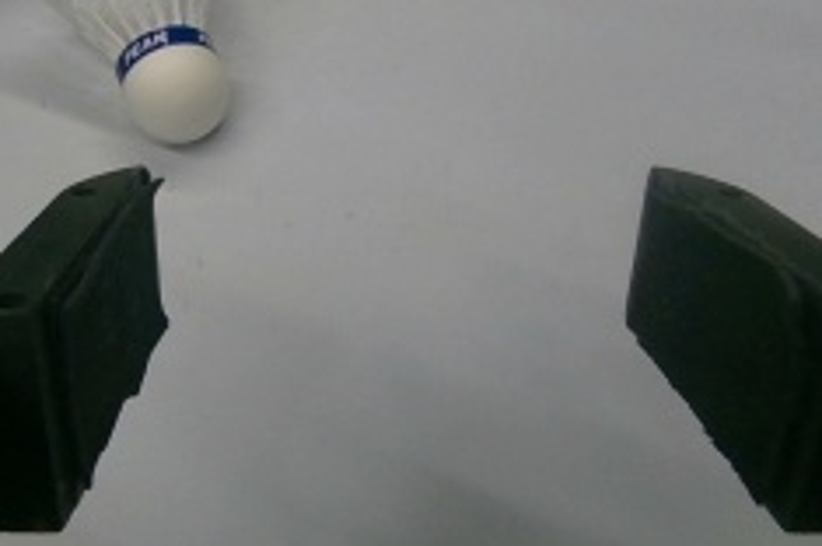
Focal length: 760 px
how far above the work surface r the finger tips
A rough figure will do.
0.04 metres
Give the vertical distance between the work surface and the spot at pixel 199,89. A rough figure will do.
0.02 metres
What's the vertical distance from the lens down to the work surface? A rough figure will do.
0.13 metres
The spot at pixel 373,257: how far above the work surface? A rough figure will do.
0.00 metres
